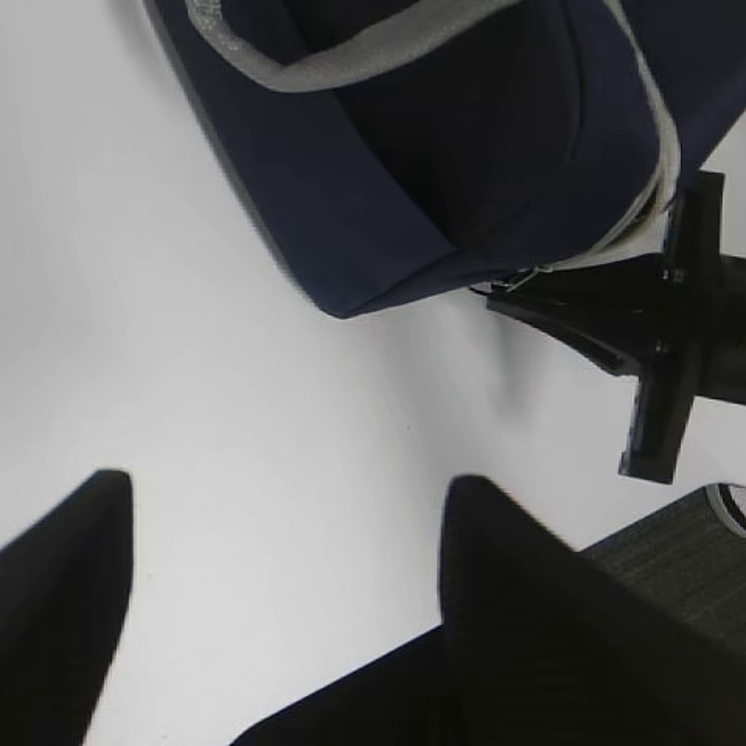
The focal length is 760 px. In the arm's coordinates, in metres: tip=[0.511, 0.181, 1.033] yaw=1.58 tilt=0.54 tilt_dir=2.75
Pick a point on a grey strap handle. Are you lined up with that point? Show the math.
Grey strap handle: at (428, 24)
Going straight down, the gripper lands at: (162, 474)
Offset right in the image ≈ 0.059 m
Offset up in the image ≈ 0.141 m
Image right, in the arm's axes = (cos(yaw), sin(yaw)) = (cos(1.58), sin(1.58)) = (-0.009, 1.000)
Image up, in the arm's axes = (-sin(yaw), cos(yaw)) = (-1.000, -0.009)
Move = offset right × image right + offset up × image up = 0.059 × (-0.009, 1.000) + 0.141 × (-1.000, -0.009) = (-0.142, 0.058) m
Goal = tip + move = (0.511, 0.181) + (-0.142, 0.058) = (0.369, 0.239) m
Distance to move = √((-0.142)² + 0.058²) = 0.153 m
Lined up (within 0.02 m)? 0.153 ≥ 0.02, so no
